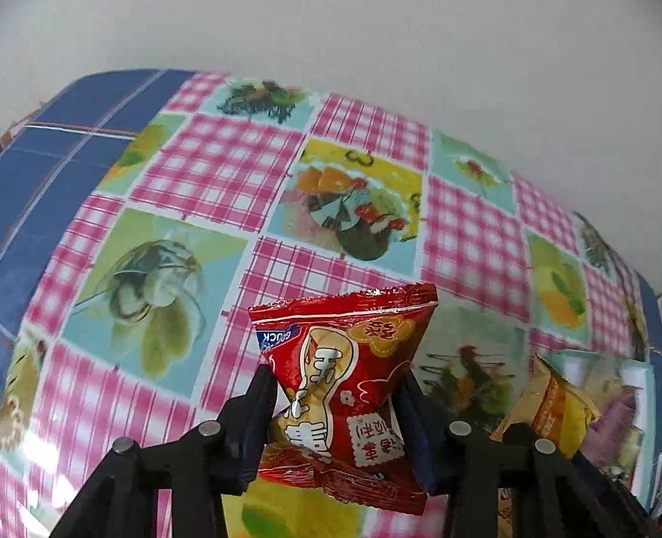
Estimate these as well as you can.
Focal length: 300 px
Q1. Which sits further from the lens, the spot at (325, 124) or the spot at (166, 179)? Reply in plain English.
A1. The spot at (325, 124) is further away.

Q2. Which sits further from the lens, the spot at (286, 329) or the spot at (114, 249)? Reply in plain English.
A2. The spot at (114, 249) is further away.

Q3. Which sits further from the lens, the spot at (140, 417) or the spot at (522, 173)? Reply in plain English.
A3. The spot at (522, 173) is further away.

